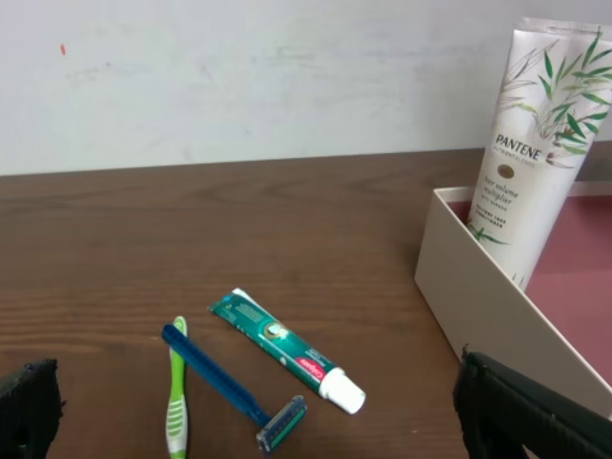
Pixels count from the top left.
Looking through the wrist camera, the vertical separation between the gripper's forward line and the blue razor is 140 millimeters down.
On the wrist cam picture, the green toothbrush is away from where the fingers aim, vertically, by 138 millimeters down.
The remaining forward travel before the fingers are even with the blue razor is 98 millimeters.
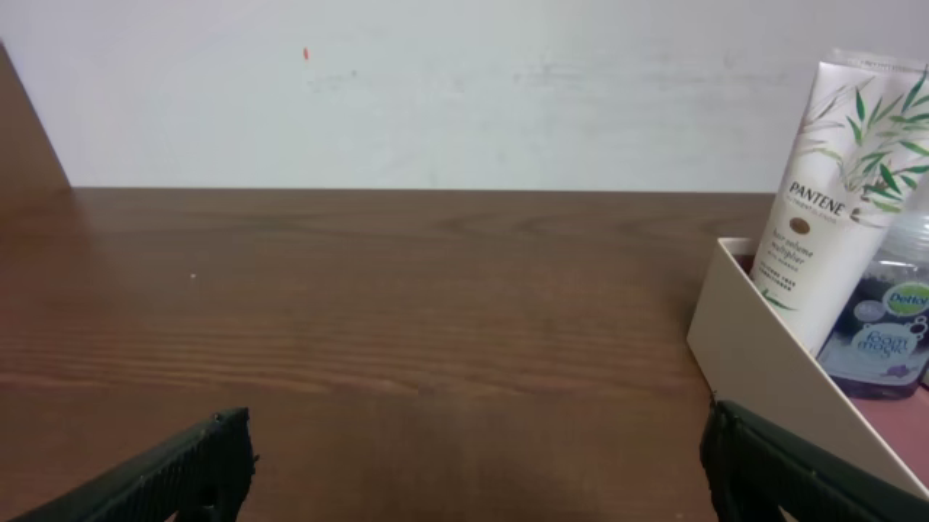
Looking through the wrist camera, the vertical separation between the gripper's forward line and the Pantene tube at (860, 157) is 18 millimeters up.
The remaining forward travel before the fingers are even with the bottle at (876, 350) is 167 millimeters.
